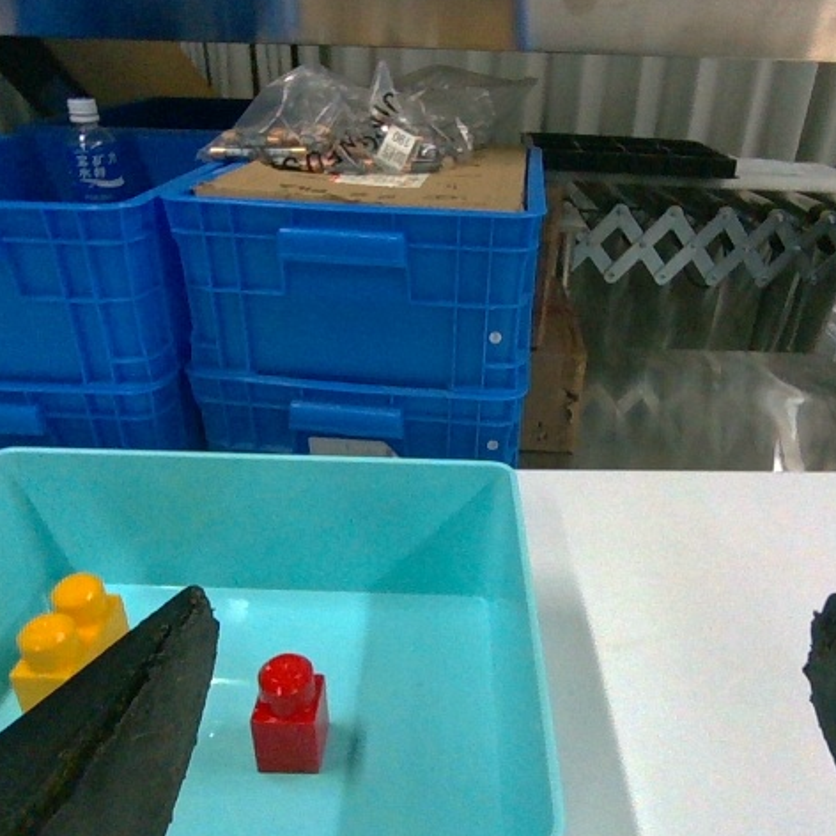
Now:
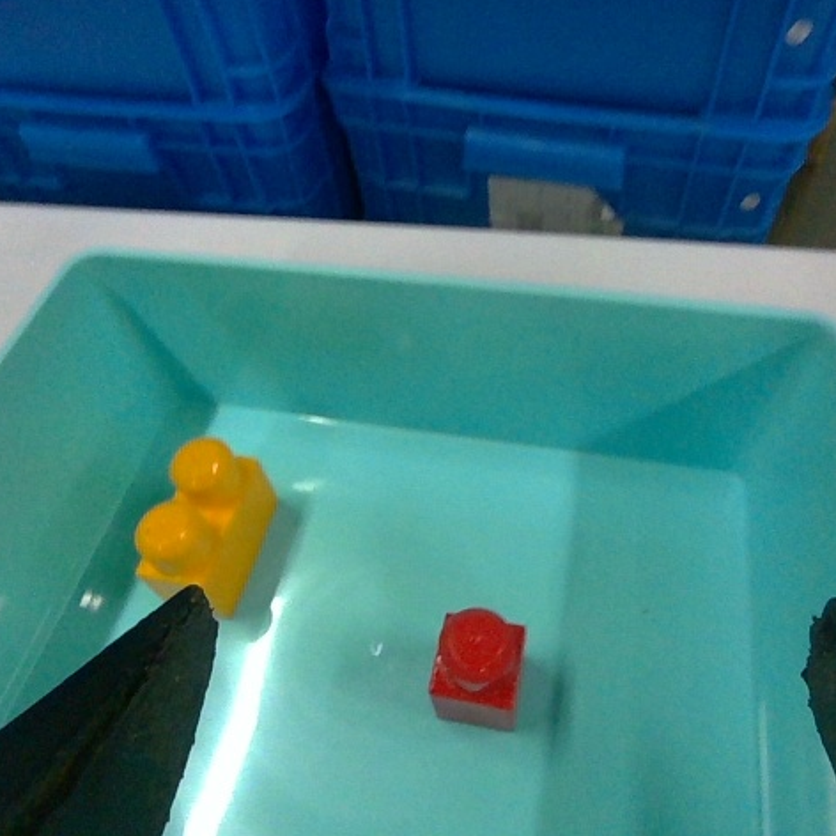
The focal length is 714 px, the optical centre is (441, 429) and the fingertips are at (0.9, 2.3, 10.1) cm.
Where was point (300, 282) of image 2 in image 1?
[162, 463]
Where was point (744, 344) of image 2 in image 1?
[457, 487]
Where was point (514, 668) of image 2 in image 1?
[314, 697]
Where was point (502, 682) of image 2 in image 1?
[305, 707]
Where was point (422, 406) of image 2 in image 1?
[248, 564]
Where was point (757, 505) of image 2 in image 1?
[494, 613]
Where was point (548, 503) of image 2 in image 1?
[347, 624]
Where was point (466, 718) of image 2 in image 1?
[281, 766]
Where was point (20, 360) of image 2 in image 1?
out of view
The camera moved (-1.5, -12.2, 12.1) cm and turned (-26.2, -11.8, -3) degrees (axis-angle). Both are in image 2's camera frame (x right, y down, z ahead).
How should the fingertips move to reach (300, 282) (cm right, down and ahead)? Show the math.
Match in image 1: (162, 463)
Lens distortion: small
Corrected for the turn = (162, 463) rotated by (26.2, 11.8, 3) degrees = (314, 114)
Shift in y = 114 - 282 = -168 px
Pixels from centre = 114 - 429 = -315 px
Depth = (focal length * move down - pixels from centre * move ahead) / shift = (714 * (-12.2) - (-315) * 12.1) / (-168) = (-8710.8 - (-3811.5)) / (-168) = -4899.3 / (-168) = 29.2 cm
Right of the camera = (x - centre x) * depth / focal length = (300 - 441) * 29.2 / 714 = -5.8 cm
Down from the camera = (y - centre y) * depth / focal length = (282 - 429) * 29.2 / 714 = -6.0 cm
Offset = (right, down, depth) - fingertips = (-5.8, -6.0, 29.2) - (0.9, 2.3, 10.1) = (-6.7, -8.3, 19.1) cm
Between the fingers? no
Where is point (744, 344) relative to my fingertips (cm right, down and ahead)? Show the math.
Match in image 1: (457, 487)
Lens distortion: small
Corrected for the turn = (457, 487) rotated by (26.2, 11.8, 3) degrees = (622, 148)
Shift in y = 148 - 344 = -196 px
Pixels from centre = 148 - 429 = -281 px
Depth = (focal length * move down - pixels from centre * move ahead) / shift = (714 * (-12.2) - (-281) * 12.1) / (-196) = (-8710.8 - (-3400.1)) / (-196) = -5310.7 / (-196) = 27.1 cm
Right of the camera = (x - centre x) * depth / focal length = (744 - 441) * 27.1 / 714 = 11.5 cm
Down from the camera = (y - centre y) * depth / focal length = (344 - 429) * 27.1 / 714 = -3.2 cm
Offset = (right, down, depth) - fingertips = (11.5, -3.2, 27.1) - (0.9, 2.3, 10.1) = (10.6, -5.5, 17.0) cm
Between the fingers? no
